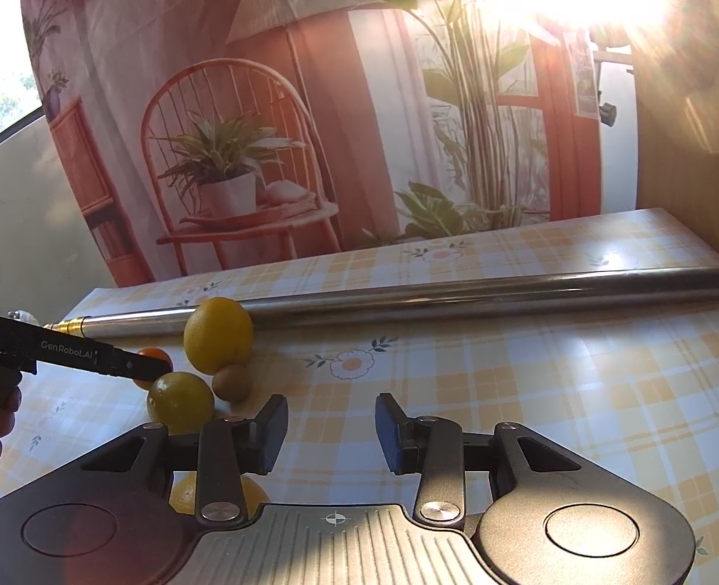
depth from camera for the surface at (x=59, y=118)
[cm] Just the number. 65.6
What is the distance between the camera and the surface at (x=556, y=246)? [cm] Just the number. 33.7
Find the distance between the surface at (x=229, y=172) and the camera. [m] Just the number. 0.691
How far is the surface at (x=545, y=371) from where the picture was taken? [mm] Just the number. 209
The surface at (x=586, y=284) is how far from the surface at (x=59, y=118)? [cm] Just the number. 112.8
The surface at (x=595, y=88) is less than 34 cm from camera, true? No.
